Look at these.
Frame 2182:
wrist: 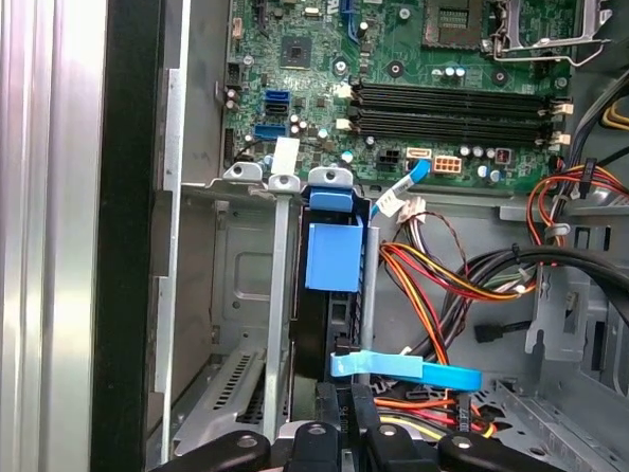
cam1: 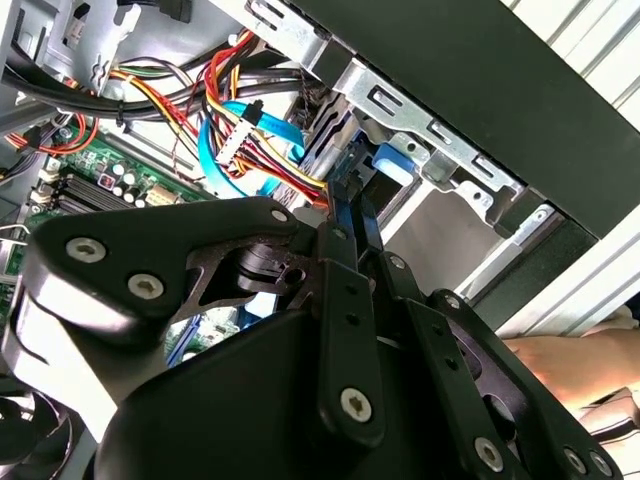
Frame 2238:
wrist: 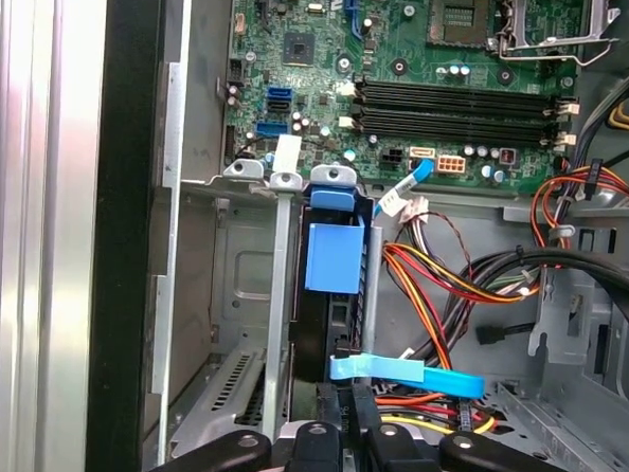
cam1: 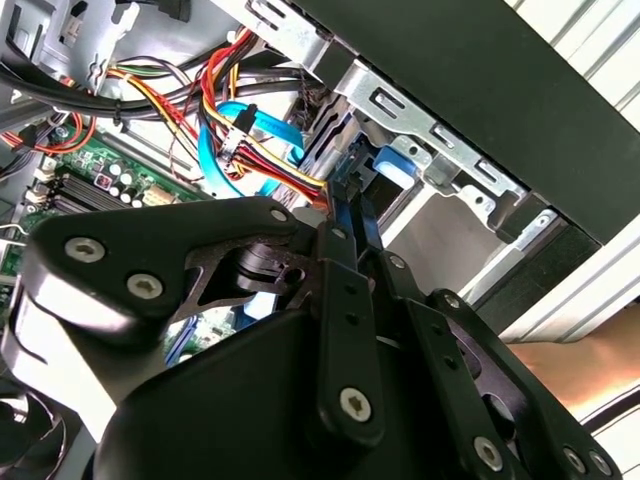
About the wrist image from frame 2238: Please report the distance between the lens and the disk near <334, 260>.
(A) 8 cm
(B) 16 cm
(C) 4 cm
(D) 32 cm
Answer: (B)
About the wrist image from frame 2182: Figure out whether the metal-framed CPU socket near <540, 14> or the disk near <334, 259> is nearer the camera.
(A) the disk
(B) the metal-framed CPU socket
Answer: (A)
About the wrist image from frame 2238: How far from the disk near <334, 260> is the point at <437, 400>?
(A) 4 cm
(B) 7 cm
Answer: (B)
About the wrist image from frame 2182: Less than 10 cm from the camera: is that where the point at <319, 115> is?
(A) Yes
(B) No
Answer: (B)
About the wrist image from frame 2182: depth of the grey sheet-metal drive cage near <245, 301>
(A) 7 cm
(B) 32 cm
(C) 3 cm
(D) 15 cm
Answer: (B)
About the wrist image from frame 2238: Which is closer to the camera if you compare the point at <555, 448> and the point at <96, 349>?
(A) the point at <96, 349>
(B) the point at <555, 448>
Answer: (A)
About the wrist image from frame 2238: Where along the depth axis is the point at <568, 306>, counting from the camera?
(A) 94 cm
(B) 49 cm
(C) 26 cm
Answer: (C)
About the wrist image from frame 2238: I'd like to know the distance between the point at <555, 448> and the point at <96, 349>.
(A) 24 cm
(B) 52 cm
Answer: (A)
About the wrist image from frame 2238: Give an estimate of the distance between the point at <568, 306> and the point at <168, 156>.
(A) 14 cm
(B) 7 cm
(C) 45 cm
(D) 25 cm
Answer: (D)
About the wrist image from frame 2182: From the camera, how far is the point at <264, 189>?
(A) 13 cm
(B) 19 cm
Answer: (B)
